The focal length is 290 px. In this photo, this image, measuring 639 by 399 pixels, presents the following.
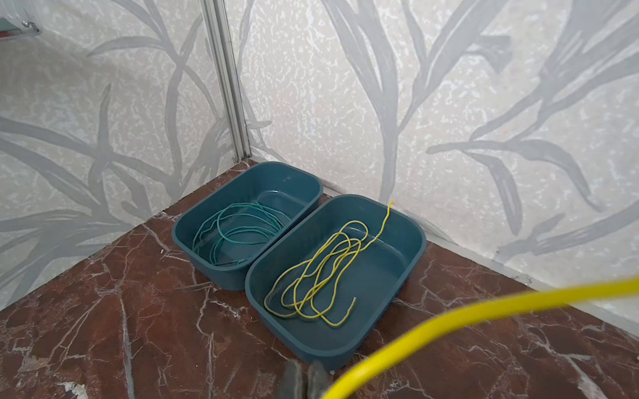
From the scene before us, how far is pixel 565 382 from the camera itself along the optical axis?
1.117 ft

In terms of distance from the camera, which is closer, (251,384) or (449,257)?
(251,384)

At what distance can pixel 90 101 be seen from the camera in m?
0.476

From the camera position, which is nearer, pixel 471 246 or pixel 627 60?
pixel 627 60

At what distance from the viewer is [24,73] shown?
40.2 centimetres

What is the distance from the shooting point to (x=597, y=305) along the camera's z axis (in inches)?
16.43

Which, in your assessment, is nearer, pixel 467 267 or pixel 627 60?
pixel 627 60

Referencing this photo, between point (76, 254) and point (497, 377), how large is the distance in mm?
700

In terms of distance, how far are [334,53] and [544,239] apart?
1.339 ft

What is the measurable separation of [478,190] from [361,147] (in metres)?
0.200

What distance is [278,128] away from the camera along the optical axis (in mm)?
662

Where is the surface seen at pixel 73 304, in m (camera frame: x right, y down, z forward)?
(-0.374, 0.149, 0.416)

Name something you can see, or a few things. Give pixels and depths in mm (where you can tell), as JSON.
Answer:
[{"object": "teal bin", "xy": [255, 279], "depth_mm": 384}, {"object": "long yellow cable", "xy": [439, 327]}]

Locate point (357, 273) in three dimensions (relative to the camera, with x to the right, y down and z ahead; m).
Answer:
(0.055, 0.105, 0.446)

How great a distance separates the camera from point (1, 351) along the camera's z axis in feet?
1.194

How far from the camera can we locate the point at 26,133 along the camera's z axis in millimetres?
424

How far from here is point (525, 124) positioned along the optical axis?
386 mm

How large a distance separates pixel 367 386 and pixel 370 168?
13.46 inches
